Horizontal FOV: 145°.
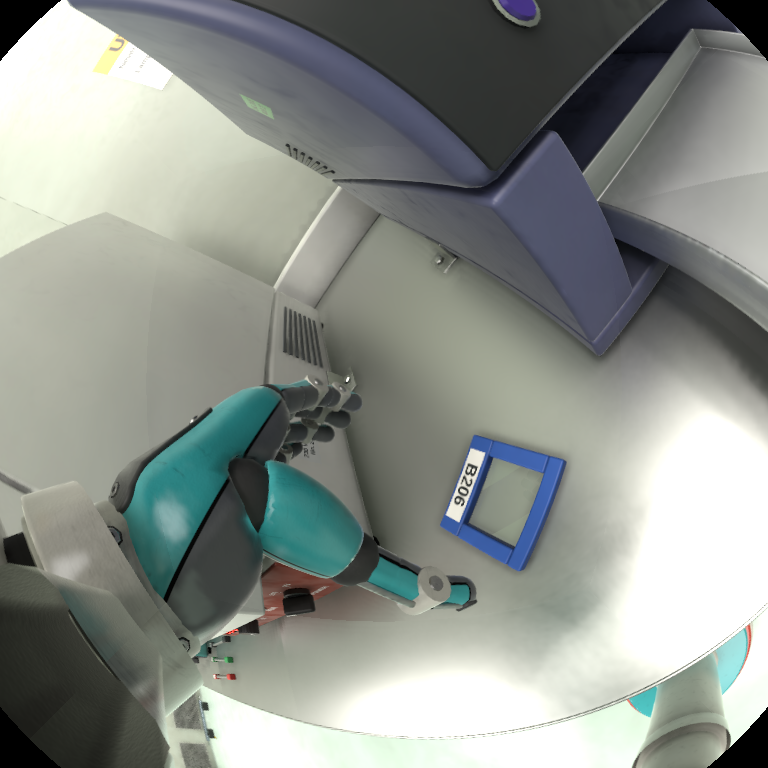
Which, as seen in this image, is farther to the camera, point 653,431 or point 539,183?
point 653,431

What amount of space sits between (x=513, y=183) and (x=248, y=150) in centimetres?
65.1

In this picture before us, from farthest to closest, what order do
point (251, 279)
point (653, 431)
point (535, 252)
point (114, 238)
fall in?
point (251, 279)
point (114, 238)
point (653, 431)
point (535, 252)

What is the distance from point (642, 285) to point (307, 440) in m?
0.192

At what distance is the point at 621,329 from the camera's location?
0.130m

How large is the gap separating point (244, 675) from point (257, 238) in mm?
938

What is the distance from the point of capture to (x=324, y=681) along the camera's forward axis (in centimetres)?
21.5

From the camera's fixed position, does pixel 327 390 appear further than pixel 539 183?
Yes

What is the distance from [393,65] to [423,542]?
0.259m

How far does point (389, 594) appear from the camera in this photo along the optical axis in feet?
0.201

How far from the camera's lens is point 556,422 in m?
0.163

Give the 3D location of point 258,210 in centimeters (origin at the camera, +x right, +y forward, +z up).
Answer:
(-27.2, 54.2, 37.6)

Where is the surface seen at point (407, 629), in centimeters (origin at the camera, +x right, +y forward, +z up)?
(1.8, 18.2, -19.2)

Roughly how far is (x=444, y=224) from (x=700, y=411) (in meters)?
0.180

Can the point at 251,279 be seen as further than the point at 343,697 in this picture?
Yes

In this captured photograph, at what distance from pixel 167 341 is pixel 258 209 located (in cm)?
45.9

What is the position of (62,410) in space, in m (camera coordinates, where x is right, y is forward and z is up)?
(-0.212, 0.118, -0.017)

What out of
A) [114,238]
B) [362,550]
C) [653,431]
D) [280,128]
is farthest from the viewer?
[114,238]

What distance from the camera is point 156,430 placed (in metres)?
0.169

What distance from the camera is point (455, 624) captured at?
157 millimetres

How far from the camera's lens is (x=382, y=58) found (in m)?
0.042

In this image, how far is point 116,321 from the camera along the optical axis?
7.91 inches

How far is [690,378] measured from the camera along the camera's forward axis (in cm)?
10.1
